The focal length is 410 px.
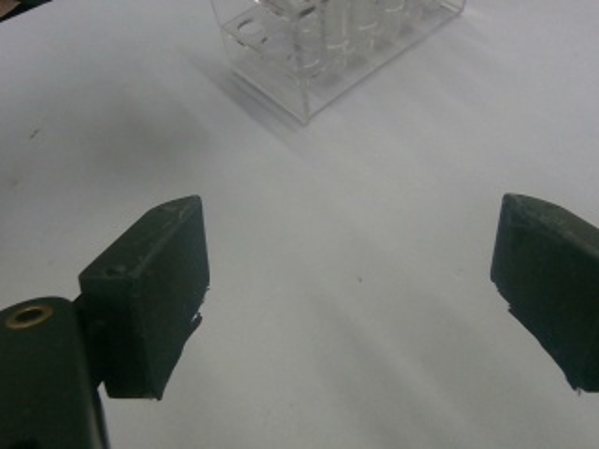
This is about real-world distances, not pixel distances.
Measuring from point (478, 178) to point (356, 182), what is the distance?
66 mm

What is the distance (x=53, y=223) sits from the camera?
0.764 feet

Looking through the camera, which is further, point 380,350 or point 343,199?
point 343,199

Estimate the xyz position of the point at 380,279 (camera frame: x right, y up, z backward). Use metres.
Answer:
(0.039, -0.026, -0.192)

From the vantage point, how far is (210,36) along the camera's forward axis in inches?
12.19

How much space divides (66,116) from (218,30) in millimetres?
125

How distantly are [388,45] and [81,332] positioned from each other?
0.877 feet

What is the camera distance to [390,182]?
22.0cm

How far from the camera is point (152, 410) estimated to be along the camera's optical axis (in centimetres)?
17.4

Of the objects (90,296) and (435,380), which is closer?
(90,296)

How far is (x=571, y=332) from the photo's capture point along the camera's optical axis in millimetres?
77

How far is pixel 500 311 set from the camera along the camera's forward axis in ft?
0.578

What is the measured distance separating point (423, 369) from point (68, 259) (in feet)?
0.611

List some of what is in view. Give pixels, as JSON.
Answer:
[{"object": "clear rack", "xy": [328, 47]}]

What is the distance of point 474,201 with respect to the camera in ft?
0.681

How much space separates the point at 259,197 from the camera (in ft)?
0.739

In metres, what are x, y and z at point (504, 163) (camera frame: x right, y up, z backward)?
(0.113, 0.034, -0.217)

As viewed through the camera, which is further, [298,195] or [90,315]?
[298,195]
